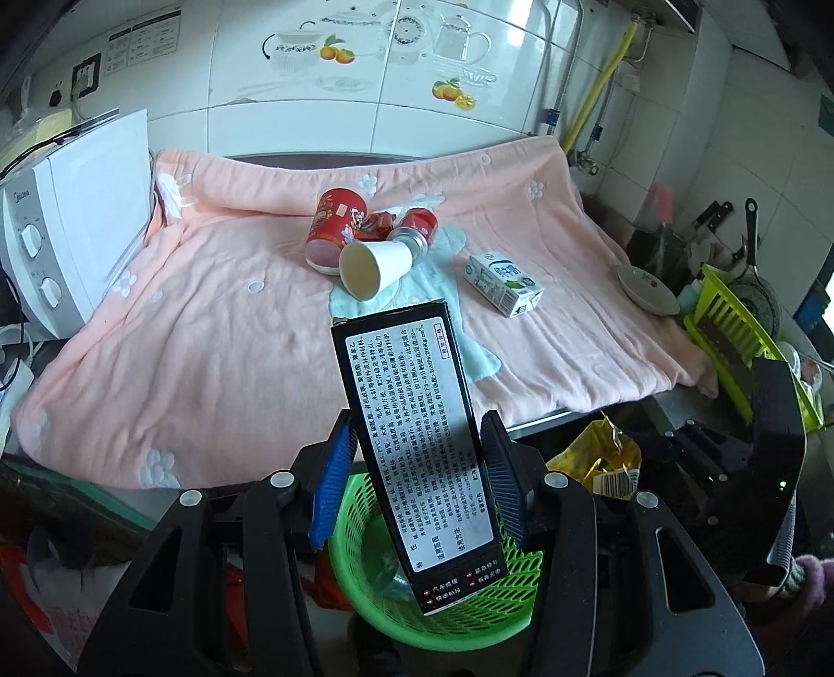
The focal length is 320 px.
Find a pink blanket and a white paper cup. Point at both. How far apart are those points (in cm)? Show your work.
Pink blanket: at (201, 374), depth ≈ 27.1 cm
White paper cup: at (369, 266), depth ≈ 37.6 cm
Offset in the image plane ≈ 20.3 cm
Depth offset = 37.6 − 27.1 = 10.5 cm
Straight-line distance = √(offset in the image plane² + depth offset²) = √(20.3² + 10.5²) = 22.9 cm
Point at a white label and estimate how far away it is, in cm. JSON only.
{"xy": [404, 367], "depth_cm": 11.2}
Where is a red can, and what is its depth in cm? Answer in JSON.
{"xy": [340, 212], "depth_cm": 40.8}
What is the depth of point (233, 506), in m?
0.067
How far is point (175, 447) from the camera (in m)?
0.206
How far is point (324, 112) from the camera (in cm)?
46.8
